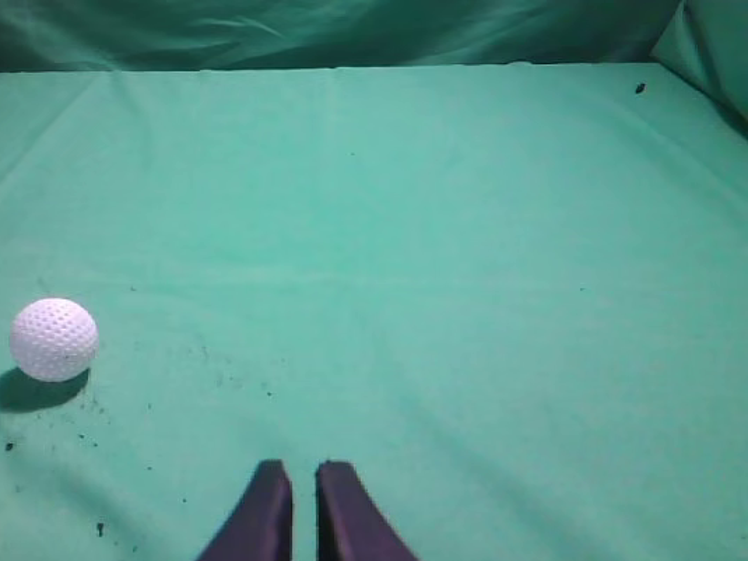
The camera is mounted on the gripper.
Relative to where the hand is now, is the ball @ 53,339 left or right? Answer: Left
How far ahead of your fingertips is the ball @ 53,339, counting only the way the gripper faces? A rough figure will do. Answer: 18 cm
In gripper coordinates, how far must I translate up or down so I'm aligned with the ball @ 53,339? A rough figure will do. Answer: Down: 7 cm
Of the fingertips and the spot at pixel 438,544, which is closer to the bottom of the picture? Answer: The spot at pixel 438,544
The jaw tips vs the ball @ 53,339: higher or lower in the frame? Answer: Lower
